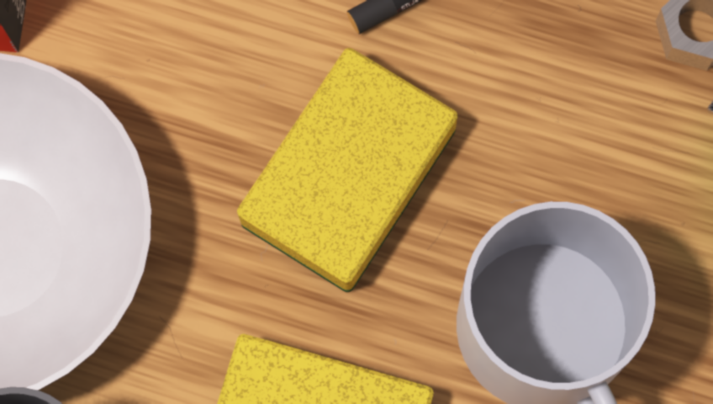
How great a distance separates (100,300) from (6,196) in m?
0.083

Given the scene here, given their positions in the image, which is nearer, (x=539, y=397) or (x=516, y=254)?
(x=539, y=397)

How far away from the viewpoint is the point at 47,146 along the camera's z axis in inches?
36.43

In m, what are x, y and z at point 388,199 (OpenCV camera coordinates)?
(0.016, -0.001, 0.899)

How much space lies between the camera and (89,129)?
2.971 ft

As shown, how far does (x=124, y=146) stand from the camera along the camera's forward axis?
88.3cm

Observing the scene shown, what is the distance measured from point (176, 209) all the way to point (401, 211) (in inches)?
4.67

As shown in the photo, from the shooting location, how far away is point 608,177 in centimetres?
93.2

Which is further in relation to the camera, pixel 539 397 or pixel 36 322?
pixel 36 322

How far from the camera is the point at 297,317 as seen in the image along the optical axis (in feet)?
3.006

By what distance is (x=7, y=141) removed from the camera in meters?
0.929

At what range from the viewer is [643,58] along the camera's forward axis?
947 millimetres

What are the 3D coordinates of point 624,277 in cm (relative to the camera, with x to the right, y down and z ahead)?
(13.4, 3.8, 88.2)

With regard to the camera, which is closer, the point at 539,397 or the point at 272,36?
the point at 539,397

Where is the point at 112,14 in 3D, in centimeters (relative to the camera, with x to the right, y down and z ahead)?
(-13.2, -10.1, 95.7)

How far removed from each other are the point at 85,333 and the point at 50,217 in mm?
75

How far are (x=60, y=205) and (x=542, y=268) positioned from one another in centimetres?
25.4

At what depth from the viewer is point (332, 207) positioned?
35.36 inches

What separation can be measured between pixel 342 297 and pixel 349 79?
113 millimetres

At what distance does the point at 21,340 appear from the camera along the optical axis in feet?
2.971

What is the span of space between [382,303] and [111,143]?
16.2 centimetres
